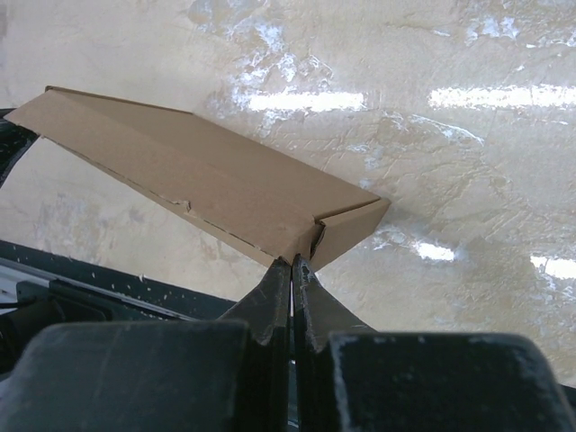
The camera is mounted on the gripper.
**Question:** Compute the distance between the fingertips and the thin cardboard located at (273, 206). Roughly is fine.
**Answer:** The gap is 3 cm.

